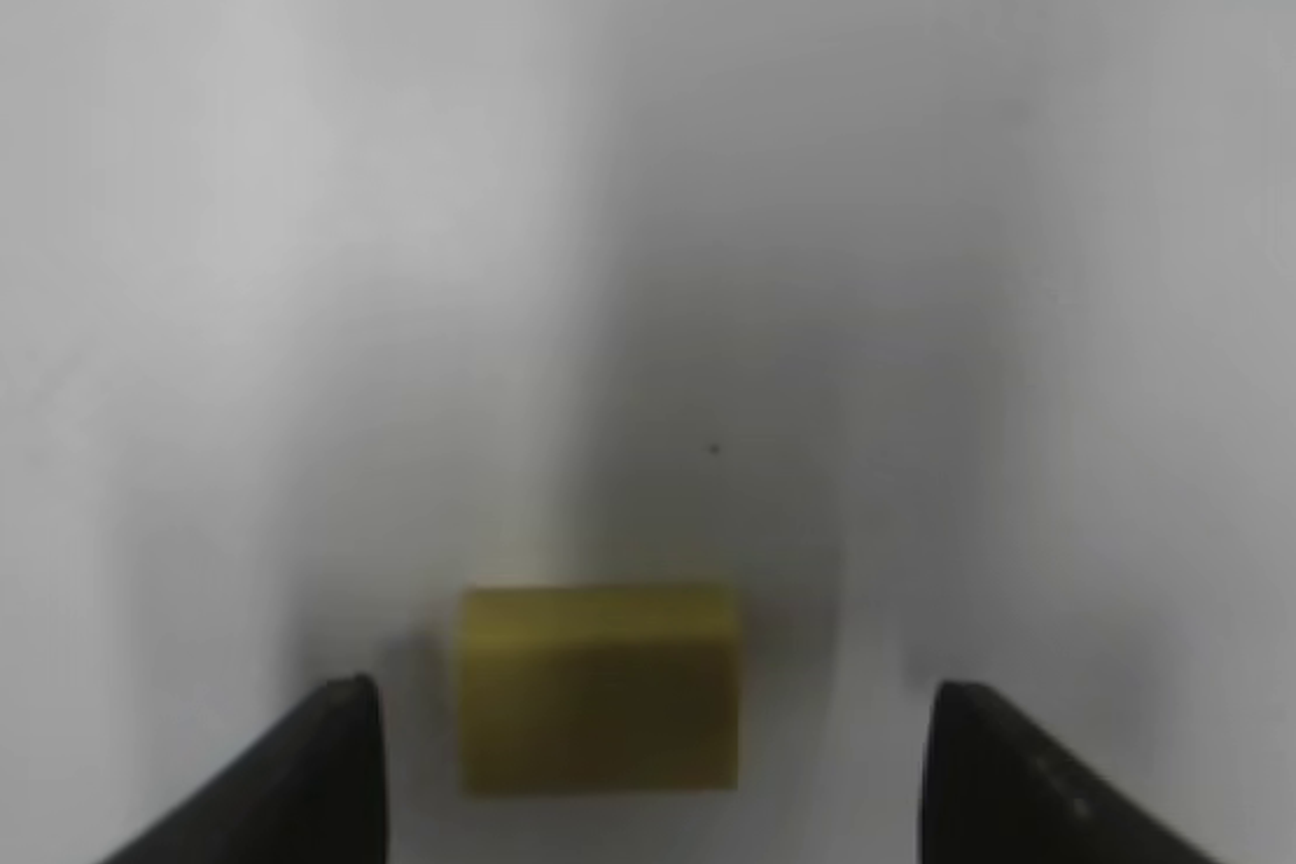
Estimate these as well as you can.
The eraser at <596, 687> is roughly 3 cm across.
